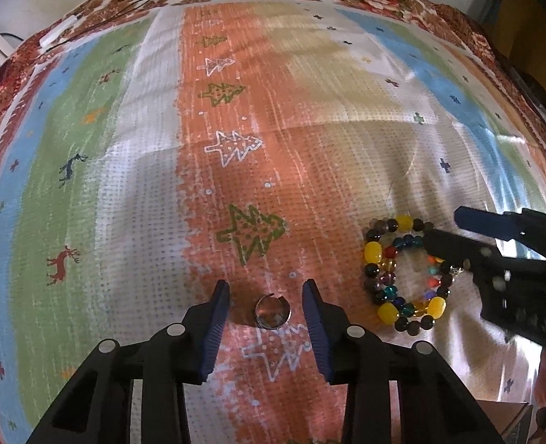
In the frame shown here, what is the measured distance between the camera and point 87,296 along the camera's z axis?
10.9 cm

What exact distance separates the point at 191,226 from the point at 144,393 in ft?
0.341

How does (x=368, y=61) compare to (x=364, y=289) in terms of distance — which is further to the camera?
(x=368, y=61)

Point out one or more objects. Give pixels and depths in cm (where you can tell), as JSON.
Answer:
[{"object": "ring", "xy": [272, 312]}, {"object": "bead bracelet", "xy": [403, 271]}, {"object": "bedspread", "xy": [146, 214], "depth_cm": 13.7}]

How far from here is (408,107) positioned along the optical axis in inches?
7.98

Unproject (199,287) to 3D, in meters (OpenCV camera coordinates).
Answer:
(-0.041, 0.036, 0.123)

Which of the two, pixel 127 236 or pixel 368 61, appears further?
pixel 368 61

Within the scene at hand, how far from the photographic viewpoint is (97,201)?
5.33 inches

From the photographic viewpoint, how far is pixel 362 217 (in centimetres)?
15.1

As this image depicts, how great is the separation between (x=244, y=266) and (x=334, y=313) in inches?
2.42

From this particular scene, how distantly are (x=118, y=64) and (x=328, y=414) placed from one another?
1.367 ft

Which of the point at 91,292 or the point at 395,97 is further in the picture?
the point at 395,97

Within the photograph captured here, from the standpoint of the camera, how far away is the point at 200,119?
175 mm

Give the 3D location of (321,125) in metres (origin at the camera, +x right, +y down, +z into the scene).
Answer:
(0.040, -0.079, 0.180)

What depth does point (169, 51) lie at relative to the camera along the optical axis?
0.728 feet

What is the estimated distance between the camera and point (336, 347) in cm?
7.0

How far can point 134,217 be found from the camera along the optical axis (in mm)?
135

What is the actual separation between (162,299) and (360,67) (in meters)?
0.306
